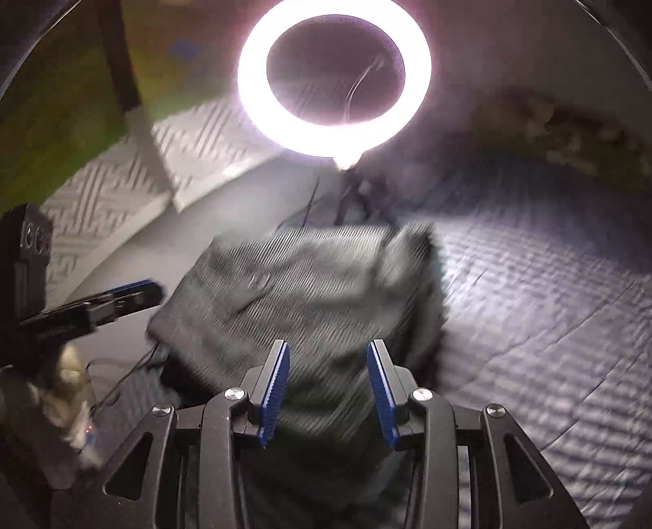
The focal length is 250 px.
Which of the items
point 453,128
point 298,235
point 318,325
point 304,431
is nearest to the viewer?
point 304,431

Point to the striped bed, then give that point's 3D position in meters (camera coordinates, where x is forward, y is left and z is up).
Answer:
(529, 293), at (0.278, -0.293, -0.020)

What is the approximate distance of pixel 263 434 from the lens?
0.217ft

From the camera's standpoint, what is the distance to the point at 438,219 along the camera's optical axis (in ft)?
1.618

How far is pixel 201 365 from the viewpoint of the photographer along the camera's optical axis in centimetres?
17.1

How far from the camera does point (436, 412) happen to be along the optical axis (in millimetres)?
66

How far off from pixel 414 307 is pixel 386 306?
23 millimetres

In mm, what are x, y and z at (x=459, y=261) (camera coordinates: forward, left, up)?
(377, -220, 31)

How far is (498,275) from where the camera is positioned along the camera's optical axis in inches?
12.77

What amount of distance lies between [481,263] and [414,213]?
0.752ft

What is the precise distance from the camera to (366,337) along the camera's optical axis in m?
0.164

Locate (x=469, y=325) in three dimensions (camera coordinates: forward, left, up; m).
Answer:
(0.284, -0.182, -0.059)

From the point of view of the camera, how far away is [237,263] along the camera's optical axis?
0.255 metres

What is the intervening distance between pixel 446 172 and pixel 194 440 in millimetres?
857

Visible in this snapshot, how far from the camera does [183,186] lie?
0.336 metres

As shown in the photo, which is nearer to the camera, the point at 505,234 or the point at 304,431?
the point at 304,431

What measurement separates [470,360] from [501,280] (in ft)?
0.499

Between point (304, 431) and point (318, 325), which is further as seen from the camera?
point (318, 325)
